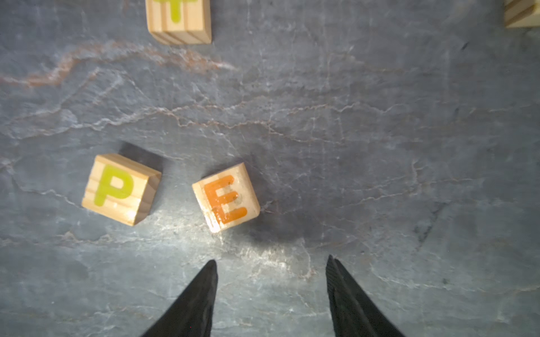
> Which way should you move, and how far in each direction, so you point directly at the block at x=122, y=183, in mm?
Jog 82 mm left and 33 mm up.
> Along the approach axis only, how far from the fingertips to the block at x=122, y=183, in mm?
Close to 25 mm.
